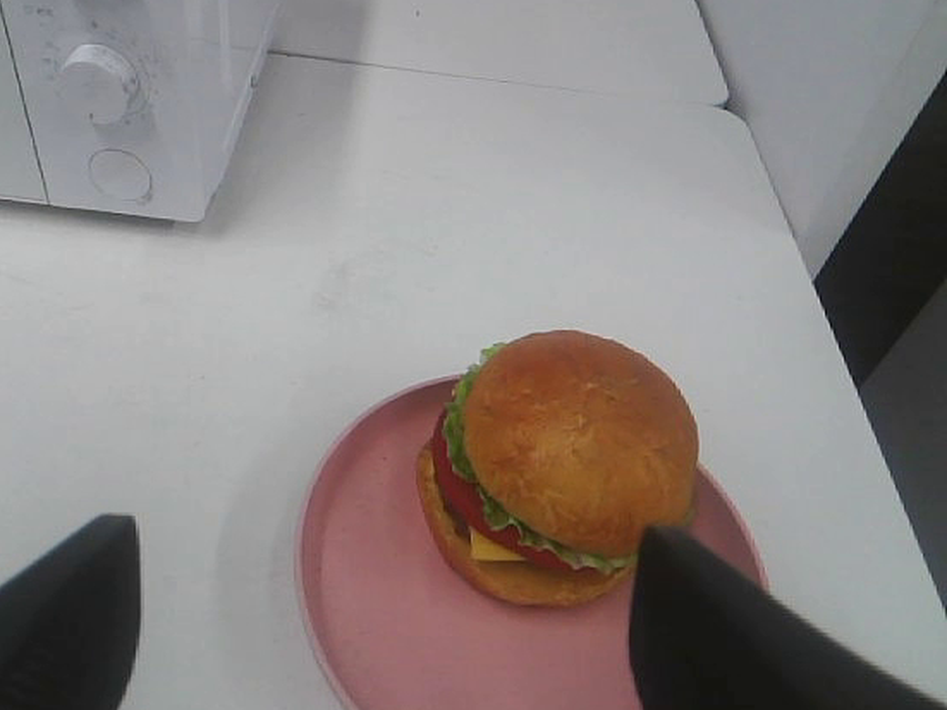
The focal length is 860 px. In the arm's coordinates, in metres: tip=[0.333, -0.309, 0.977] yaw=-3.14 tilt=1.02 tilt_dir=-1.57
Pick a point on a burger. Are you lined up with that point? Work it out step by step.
Burger: pixel (562, 447)
Spot straight below the gripper: below the picture
Error right in the picture ≈ 0.064 m
Error up in the picture ≈ 0.116 m
Picture right, in the arm's axes = (cos(yaw), sin(yaw)) = (cos(-3.14), sin(-3.14)) = (-1.000, -0.002)
Picture up, in the arm's axes = (-sin(yaw), cos(yaw)) = (0.002, -1.000)
Move = error right · picture right + error up · picture up = 0.064 · (-1.000, -0.002) + 0.116 · (0.002, -1.000) = (-0.064, -0.116) m
Target = tip + move = (0.333, -0.309) + (-0.064, -0.116) = (0.269, -0.425) m
Distance to move = √((-0.064)² + (-0.116)²) = 0.132 m
Lined up (within 0.02 m)? 0.132 ≥ 0.02, so no
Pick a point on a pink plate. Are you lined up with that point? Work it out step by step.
Pink plate: pixel (497, 698)
Spot straight below the gripper: below the picture
Error right in the picture ≈ 0.044 m
Error up in the picture ≈ 0.050 m
Picture right, in the arm's axes = (cos(yaw), sin(yaw)) = (cos(-3.14), sin(-3.14)) = (-1.000, -0.002)
Picture up, in the arm's axes = (-sin(yaw), cos(yaw)) = (0.002, -1.000)
Move = error right · picture right + error up · picture up = 0.044 · (-1.000, -0.002) + 0.050 · (0.002, -1.000) = (-0.044, -0.050) m
Target = tip + move = (0.333, -0.309) + (-0.044, -0.050) = (0.289, -0.359) m
Distance to move = √((-0.044)² + (-0.050)²) = 0.067 m
Lined up (within 0.02 m)? 0.067 ≥ 0.02, so no
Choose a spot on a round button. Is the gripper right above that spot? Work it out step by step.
Round button: pixel (119, 174)
Spot straight below the gripper: below the picture
Error right in the picture ≈ -0.152 m
Error up in the picture ≈ 0.339 m
Picture right, in the arm's axes = (cos(yaw), sin(yaw)) = (cos(-3.14), sin(-3.14)) = (-1.000, -0.002)
Picture up, in the arm's axes = (-sin(yaw), cos(yaw)) = (0.002, -1.000)
Move = error right · picture right + error up · picture up = -0.152 · (-1.000, -0.002) + 0.339 · (0.002, -1.000) = (0.153, -0.339) m
Target = tip + move = (0.333, -0.309) + (0.153, -0.339) = (0.486, -0.648) m
Distance to move = √(0.153² + (-0.339)²) = 0.372 m
Lined up (within 0.02 m)? 0.372 ≥ 0.02, so no
